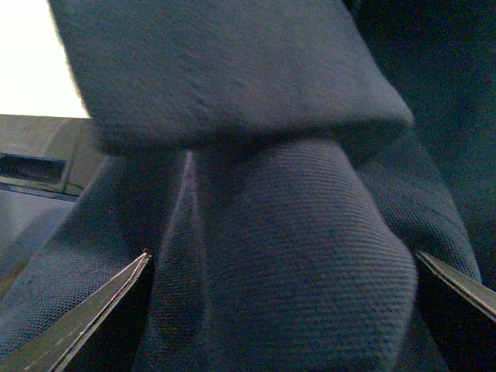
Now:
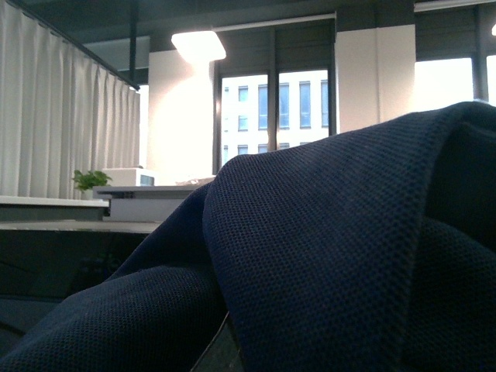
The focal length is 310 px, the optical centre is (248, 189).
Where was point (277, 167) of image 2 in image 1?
moved
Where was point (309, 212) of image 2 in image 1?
moved
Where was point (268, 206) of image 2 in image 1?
moved
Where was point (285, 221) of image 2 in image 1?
moved
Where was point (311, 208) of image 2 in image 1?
moved
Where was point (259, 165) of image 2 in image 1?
moved
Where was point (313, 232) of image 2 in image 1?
moved
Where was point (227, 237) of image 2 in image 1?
moved
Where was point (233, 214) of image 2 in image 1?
moved
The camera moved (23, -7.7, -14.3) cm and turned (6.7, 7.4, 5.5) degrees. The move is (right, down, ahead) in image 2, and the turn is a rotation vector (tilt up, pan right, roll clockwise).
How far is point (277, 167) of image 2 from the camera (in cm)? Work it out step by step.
In image 1: it moved, so can't triangulate
Estimated depth: about 7.6 cm
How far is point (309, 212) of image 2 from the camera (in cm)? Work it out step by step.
In image 1: it moved, so can't triangulate
Estimated depth: about 6.6 cm
